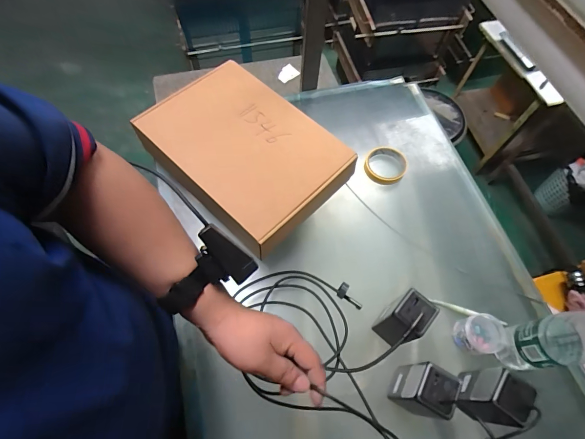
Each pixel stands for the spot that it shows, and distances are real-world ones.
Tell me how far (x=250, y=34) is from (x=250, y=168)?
1232 millimetres

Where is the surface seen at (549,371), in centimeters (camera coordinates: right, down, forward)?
(42.1, 24.8, 55.7)

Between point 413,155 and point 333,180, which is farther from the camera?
point 413,155

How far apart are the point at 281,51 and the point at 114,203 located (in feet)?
5.047

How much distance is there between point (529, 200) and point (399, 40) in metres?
0.889

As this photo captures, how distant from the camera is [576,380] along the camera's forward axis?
55.6 centimetres

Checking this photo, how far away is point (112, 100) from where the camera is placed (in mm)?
1779

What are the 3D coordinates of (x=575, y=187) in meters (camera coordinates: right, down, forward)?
(1.129, -0.127, 1.356)

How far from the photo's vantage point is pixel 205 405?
1.696ft

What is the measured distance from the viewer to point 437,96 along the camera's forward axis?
1300 millimetres

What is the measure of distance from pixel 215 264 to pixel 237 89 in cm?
45.5

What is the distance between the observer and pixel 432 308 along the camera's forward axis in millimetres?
470

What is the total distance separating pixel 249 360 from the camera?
345 millimetres

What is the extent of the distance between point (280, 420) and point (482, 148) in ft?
4.658

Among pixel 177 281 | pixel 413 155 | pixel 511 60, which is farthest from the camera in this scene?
pixel 511 60

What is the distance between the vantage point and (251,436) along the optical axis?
23.59 inches

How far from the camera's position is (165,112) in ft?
2.134

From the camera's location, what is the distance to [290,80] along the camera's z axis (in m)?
1.134

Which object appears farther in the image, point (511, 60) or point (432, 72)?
point (432, 72)

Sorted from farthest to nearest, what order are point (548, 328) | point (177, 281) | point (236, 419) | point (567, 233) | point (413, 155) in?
1. point (567, 233)
2. point (413, 155)
3. point (236, 419)
4. point (548, 328)
5. point (177, 281)

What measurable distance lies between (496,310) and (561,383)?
13.9 centimetres

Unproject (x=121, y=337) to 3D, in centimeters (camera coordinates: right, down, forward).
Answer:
(-15.0, 10.4, 29.9)

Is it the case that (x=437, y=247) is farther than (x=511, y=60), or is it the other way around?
(x=511, y=60)
